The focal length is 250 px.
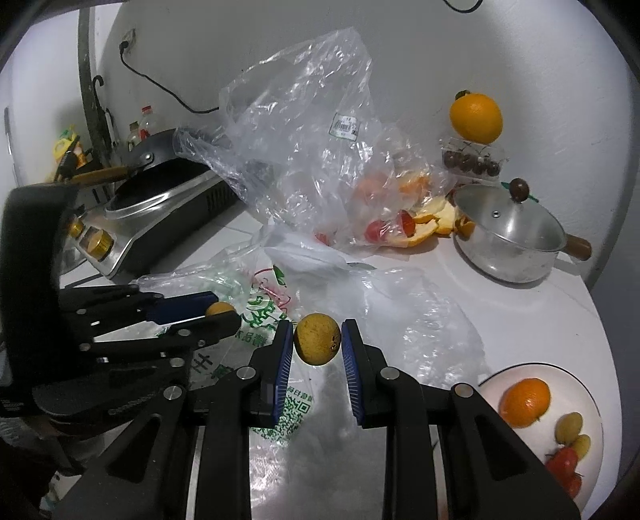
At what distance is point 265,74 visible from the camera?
19.8 cm

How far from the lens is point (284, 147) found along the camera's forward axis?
0.262 m

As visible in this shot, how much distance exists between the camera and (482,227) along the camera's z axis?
0.219 metres

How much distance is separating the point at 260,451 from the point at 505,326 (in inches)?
9.73

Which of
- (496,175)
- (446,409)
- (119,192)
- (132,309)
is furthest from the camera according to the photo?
(119,192)

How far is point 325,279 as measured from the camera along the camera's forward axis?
216 mm

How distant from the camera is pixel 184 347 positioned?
0.109 metres

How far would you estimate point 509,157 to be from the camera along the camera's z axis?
37.8cm

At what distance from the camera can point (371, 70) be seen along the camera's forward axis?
0.228 m

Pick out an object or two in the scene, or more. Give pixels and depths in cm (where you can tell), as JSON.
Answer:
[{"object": "big orange", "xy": [476, 117], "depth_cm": 27.7}, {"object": "stove", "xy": [168, 216], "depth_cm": 28.7}, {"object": "white plate", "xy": [532, 370]}, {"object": "steel pot", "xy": [508, 236]}]

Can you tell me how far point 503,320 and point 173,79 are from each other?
0.929 m

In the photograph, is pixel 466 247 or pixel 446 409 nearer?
pixel 446 409

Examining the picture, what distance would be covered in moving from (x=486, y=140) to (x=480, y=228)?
8.15 inches

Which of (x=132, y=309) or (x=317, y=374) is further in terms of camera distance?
(x=317, y=374)

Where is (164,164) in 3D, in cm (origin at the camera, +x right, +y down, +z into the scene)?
(-29.0, -18.7, 38.0)

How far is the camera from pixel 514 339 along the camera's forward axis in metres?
0.175

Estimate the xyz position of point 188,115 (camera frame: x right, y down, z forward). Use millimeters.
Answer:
(-380, -437, 566)

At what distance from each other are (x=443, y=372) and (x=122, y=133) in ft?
3.919
